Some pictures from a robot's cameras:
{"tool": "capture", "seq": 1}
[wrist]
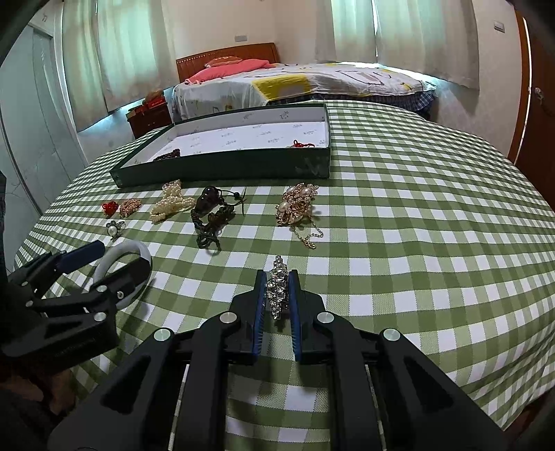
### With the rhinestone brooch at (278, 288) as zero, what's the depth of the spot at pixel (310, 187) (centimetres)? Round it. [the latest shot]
5 centimeters

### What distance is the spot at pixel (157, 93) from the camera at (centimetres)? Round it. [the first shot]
171 centimeters

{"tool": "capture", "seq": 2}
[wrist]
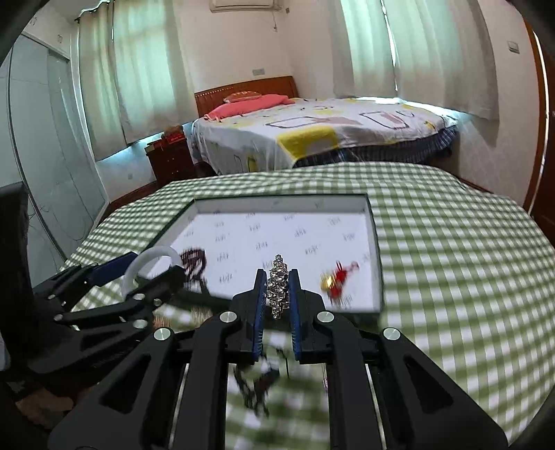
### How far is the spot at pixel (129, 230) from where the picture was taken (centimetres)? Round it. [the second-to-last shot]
19 centimeters

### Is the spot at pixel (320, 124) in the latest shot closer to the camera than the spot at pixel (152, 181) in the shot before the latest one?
No

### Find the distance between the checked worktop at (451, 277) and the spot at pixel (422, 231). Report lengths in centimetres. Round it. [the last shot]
10 centimeters

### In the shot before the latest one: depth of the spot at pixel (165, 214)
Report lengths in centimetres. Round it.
20 centimeters

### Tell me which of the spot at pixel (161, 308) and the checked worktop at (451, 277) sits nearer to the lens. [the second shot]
The checked worktop at (451, 277)

